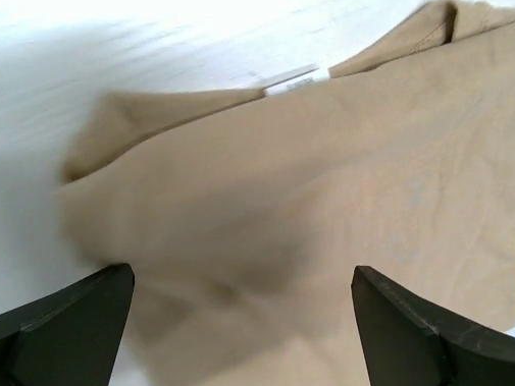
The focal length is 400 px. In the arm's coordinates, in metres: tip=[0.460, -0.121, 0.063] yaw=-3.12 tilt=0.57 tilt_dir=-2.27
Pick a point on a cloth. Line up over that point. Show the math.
Cloth: at (380, 153)
Spot straight below the gripper: (216, 240)
Error right in the picture ≈ 0.084 m
Error up in the picture ≈ 0.028 m
Picture right, in the arm's axes = (cos(yaw), sin(yaw)) = (cos(-3.12), sin(-3.12)) = (-1.000, -0.022)
Picture up, in the arm's axes = (-sin(yaw), cos(yaw)) = (0.022, -1.000)
Move = error right · picture right + error up · picture up = 0.084 · (-1.000, -0.022) + 0.028 · (0.022, -1.000) = (-0.083, -0.030) m
Goal = tip + move = (0.460, -0.121) + (-0.083, -0.030) = (0.377, -0.151) m
Distance to move = √((-0.083)² + (-0.030)²) = 0.088 m
Lined up before the move (within 0.02 m)? 0.088 ≥ 0.02, so no
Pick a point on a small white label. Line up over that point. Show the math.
Small white label: at (319, 74)
Spot straight below the gripper: (216, 240)
Error right in the picture ≈ 0.054 m
Error up in the picture ≈ 0.064 m
Picture right, in the arm's axes = (cos(yaw), sin(yaw)) = (cos(-3.12), sin(-3.12)) = (-1.000, -0.022)
Picture up, in the arm's axes = (-sin(yaw), cos(yaw)) = (0.022, -1.000)
Move = error right · picture right + error up · picture up = 0.054 · (-1.000, -0.022) + 0.064 · (0.022, -1.000) = (-0.053, -0.065) m
Goal = tip + move = (0.460, -0.121) + (-0.053, -0.065) = (0.407, -0.186) m
Distance to move = √((-0.053)² + (-0.065)²) = 0.084 m
Lined up before the move (within 0.02 m)? 0.084 ≥ 0.02, so no
